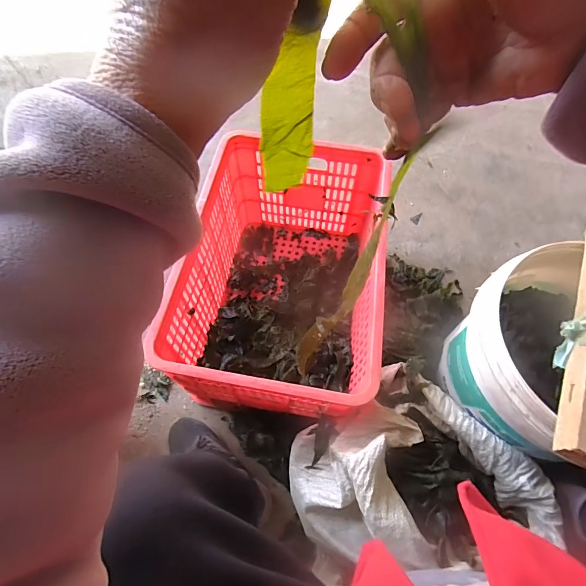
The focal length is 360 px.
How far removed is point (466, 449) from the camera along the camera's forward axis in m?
0.597

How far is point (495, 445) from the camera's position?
555 millimetres

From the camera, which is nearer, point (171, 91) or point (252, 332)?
point (171, 91)

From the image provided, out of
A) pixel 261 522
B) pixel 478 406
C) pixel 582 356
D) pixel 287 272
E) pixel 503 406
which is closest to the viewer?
pixel 582 356

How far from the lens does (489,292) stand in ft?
1.696

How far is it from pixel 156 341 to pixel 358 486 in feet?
1.167

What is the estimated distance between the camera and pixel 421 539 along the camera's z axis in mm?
474

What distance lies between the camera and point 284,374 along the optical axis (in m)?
0.718

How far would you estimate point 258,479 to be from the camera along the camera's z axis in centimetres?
71.6

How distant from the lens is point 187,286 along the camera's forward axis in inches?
24.68

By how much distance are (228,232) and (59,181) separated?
0.765 m

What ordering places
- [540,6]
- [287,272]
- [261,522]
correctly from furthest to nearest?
[287,272] > [261,522] > [540,6]

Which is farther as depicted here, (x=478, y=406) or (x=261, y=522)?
(x=261, y=522)

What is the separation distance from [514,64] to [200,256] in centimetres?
57.7

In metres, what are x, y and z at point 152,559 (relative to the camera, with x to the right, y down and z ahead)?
(-0.111, 0.210, 0.280)

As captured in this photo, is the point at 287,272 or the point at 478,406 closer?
the point at 478,406

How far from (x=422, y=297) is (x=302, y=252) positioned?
1.074ft

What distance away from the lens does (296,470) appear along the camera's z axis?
61.7cm

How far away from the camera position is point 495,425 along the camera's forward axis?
55.2cm

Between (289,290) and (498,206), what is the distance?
70.5cm

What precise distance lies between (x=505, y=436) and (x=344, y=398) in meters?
0.271

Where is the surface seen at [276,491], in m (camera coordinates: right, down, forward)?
(-0.033, 0.392, 0.702)

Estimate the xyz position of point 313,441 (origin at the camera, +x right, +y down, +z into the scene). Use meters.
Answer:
(0.036, 0.253, 0.605)
